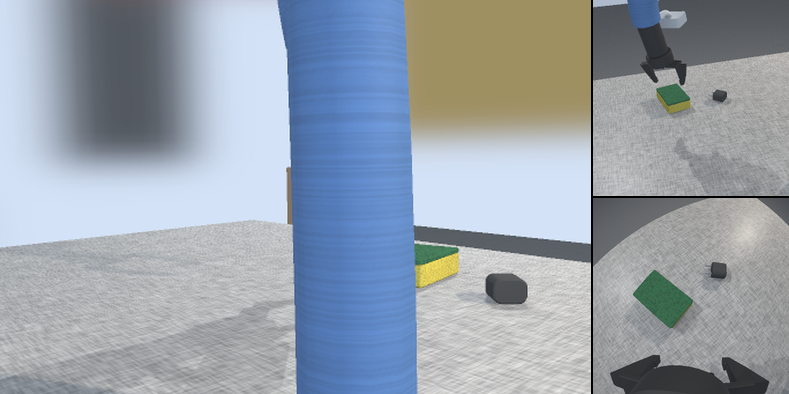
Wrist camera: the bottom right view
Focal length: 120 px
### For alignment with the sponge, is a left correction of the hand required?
Yes.

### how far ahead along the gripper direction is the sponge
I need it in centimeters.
9.8 centimeters.

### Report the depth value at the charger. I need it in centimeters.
24.8 centimeters.

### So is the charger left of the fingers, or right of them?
Right.

